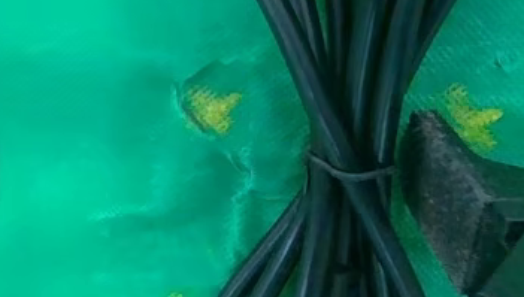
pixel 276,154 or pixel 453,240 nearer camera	Pixel 453,240
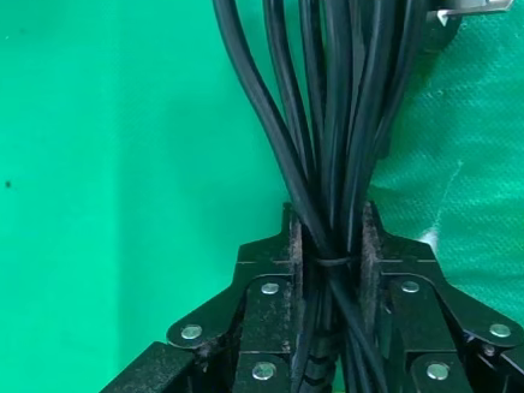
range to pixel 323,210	0.146 meters
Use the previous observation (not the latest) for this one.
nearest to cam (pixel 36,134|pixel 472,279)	Pixel 472,279
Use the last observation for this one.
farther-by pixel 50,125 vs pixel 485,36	0.059 meters
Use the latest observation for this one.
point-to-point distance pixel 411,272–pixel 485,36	0.069 meters
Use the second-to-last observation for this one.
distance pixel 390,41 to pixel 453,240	0.042 meters
